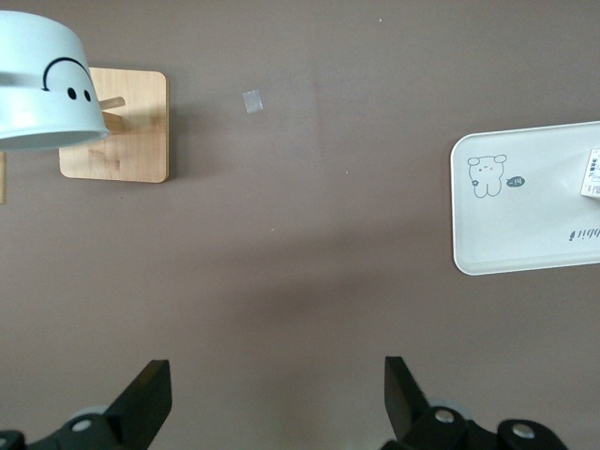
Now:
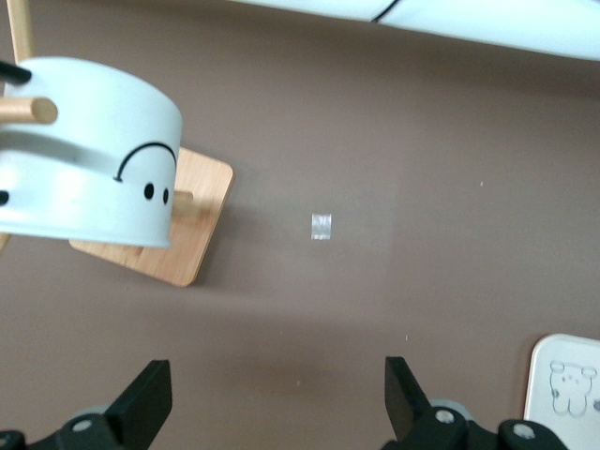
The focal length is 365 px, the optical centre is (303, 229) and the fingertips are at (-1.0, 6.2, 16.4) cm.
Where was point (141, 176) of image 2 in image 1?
[61, 84]
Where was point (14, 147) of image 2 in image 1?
out of view
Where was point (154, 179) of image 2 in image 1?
[72, 84]
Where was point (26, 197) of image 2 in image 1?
out of view
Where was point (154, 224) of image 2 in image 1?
[86, 115]
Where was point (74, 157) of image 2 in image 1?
[10, 81]
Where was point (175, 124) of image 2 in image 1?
[72, 41]
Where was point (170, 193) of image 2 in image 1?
[90, 93]
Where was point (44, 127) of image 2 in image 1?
out of view
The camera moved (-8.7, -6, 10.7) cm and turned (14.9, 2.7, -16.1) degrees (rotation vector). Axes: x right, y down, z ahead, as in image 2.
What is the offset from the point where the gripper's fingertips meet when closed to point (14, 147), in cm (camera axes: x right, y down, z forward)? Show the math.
Match in image 1: out of view, so can't triangulate
Depth by eye ≈ 16.6 cm
Right of the camera ≈ -13.3 cm
Down from the camera ≈ -3.8 cm
From the fingertips = (right, down, depth) − fingertips = (-13.3, -3.8, 16.6) − (-1.0, 6.2, 16.4) = (-12.3, -10.0, 0.2) cm
Between the fingers? no
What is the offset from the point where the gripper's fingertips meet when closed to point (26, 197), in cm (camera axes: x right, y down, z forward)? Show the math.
Match in image 1: out of view, so can't triangulate
Depth by eye ≈ 16.3 cm
Right of the camera = (x − centre x) × depth ÷ focal length = (26 − 303) × 16.3 ÷ 365 = -12.4 cm
Down from the camera = (y − centre y) × depth ÷ focal length = (197 − 229) × 16.3 ÷ 365 = -1.4 cm
From the fingertips = (right, down, depth) − fingertips = (-12.4, -1.4, 16.3) − (-1.0, 6.2, 16.4) = (-11.4, -7.6, -0.1) cm
Between the fingers? no
